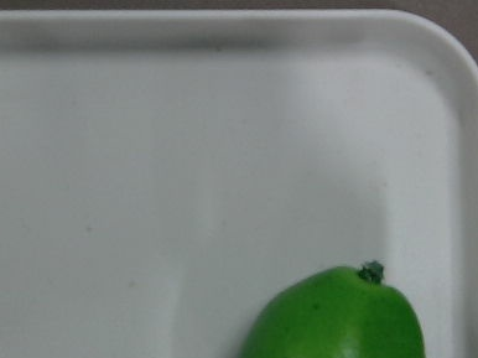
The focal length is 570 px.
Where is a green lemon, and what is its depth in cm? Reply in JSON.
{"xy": [337, 341], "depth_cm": 14.8}
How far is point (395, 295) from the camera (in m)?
0.161
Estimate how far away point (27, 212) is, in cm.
17.5
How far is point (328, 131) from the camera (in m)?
0.185
